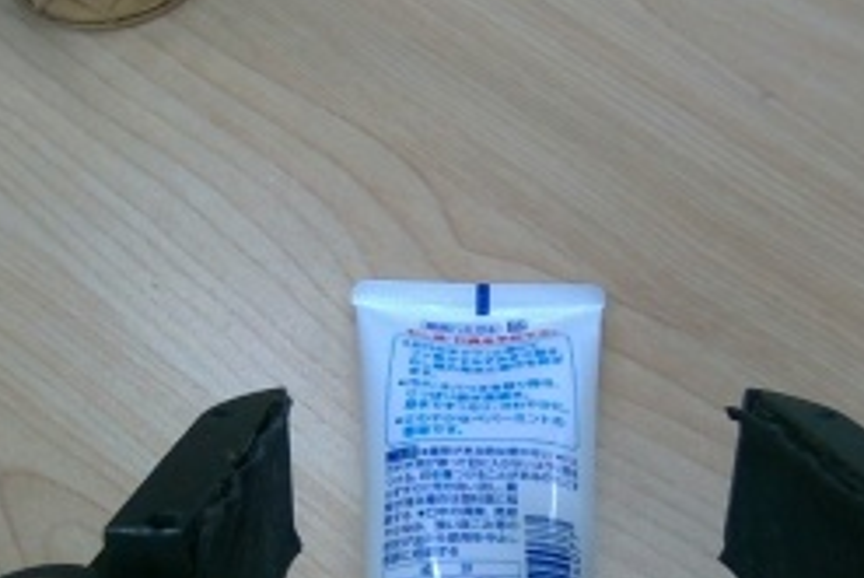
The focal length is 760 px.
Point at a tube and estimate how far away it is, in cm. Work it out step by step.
Pixel: (477, 551)
Endpoints: (369, 546), (589, 546)
Span in the image = 589 - 369 = 220 px
Real span ≈ 4.3 cm
Distance from the camera = focal length · real span / span in the image = 760 · 4.3 / 220 = 14.9 cm
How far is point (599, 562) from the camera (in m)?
0.169
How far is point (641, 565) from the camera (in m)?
0.169
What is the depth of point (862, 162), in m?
0.210
